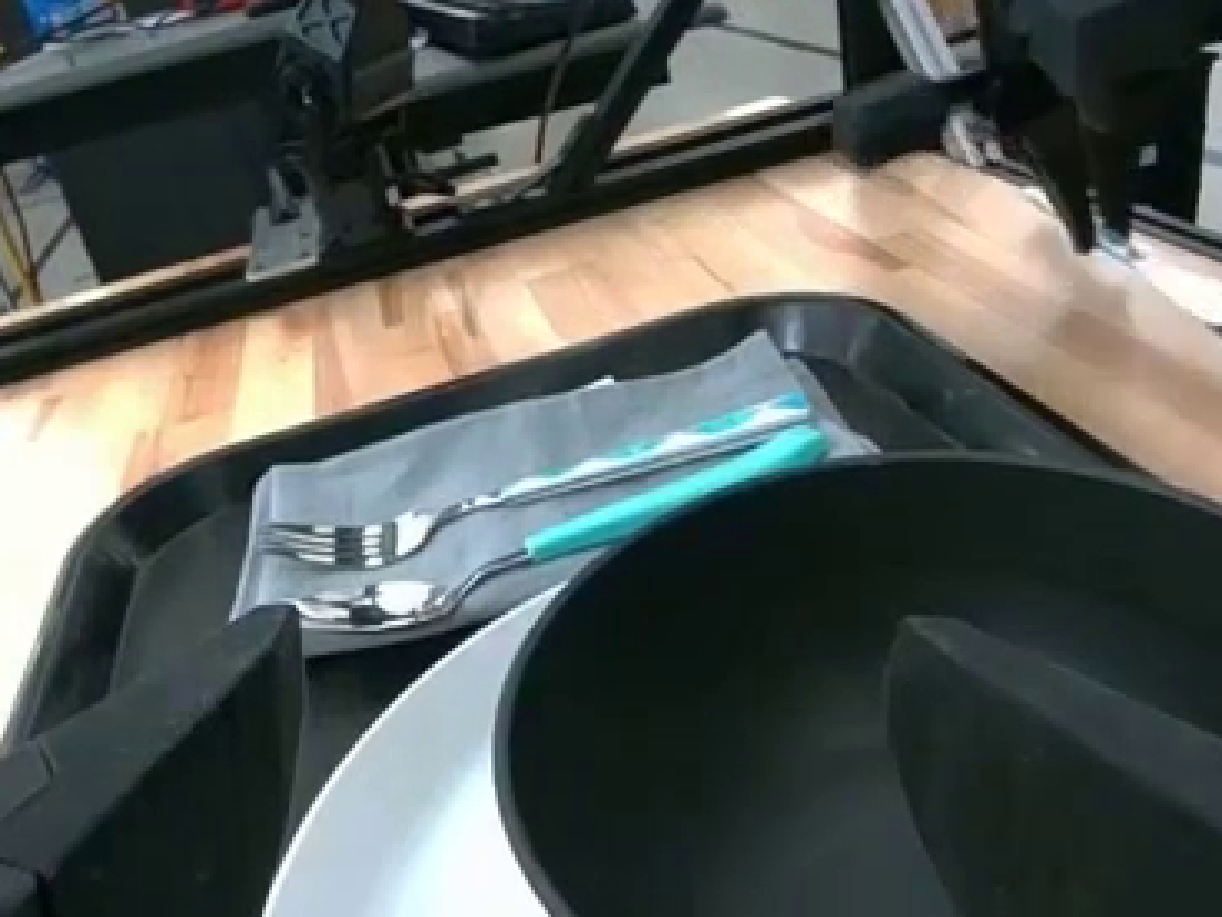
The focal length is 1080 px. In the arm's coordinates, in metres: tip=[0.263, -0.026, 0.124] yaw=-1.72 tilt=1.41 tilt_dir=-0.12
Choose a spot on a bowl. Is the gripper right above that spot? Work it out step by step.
Bowl: pixel (722, 739)
Where the gripper would land: below the picture
Error right in the picture ≈ 0.016 m
Error up in the picture ≈ 0.097 m
Picture right, in the arm's axes = (cos(yaw), sin(yaw)) = (cos(-1.72), sin(-1.72)) = (-0.149, -0.989)
Picture up, in the arm's axes = (-sin(yaw), cos(yaw)) = (0.989, -0.149)
Move = error right × picture right + error up × picture up = 0.016 × (-0.149, -0.989) + 0.097 × (0.989, -0.149) = (0.094, -0.030) m
Target = tip + move = (0.263, -0.026) + (0.094, -0.030) = (0.357, -0.056) m
Distance to move = √(0.094² + (-0.030)²) = 0.099 m
Lined up (within 0.02 m)? 0.099 ≥ 0.02, so no
